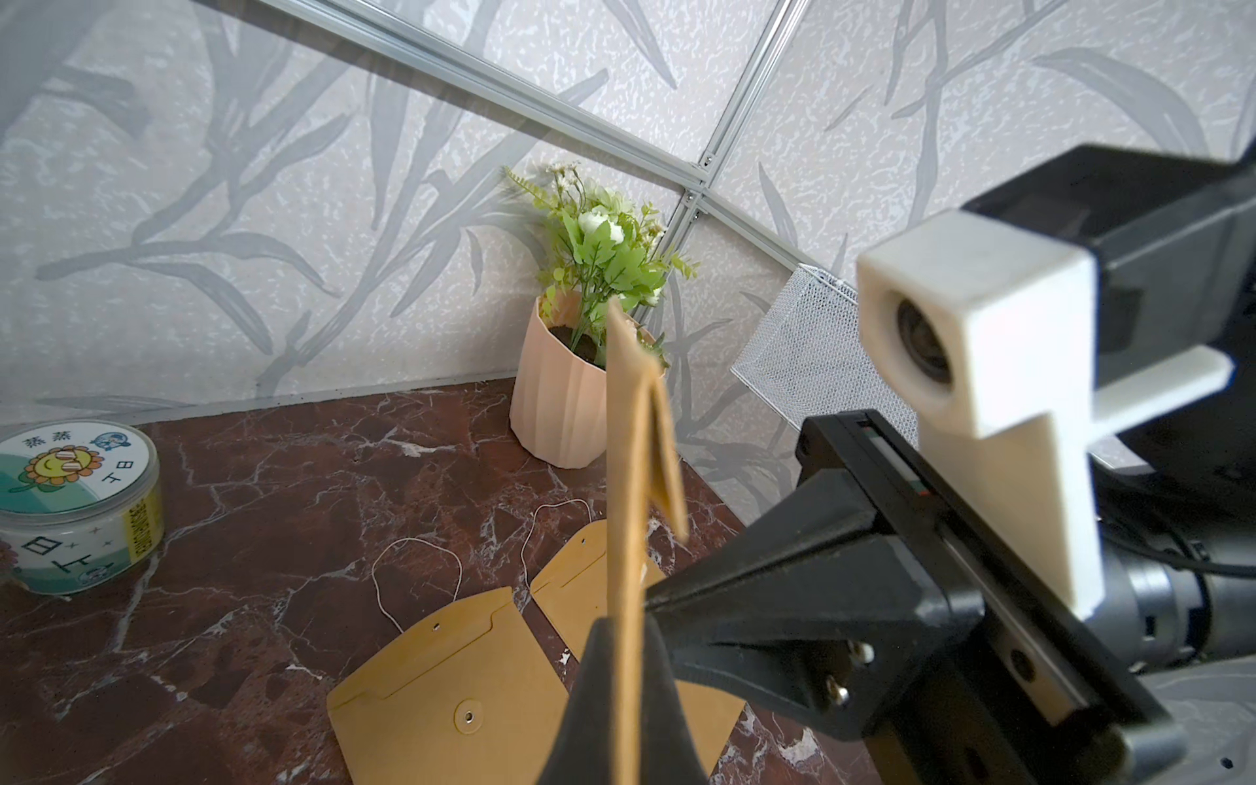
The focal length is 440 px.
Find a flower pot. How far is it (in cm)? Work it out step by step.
Position in the image: (560, 385)
Opposite edges: (556, 308), (559, 467)
Size in pixels = sqrt((559 - 556)**2 + (467 - 308)**2) = 159 px
Actual size ~ 21.2 cm
Depth = focal length * actual size / size in pixels = 440 * 21.2 / 159 = 58.7 cm
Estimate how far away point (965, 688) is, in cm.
10.7
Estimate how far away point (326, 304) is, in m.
0.52
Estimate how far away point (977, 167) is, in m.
0.57
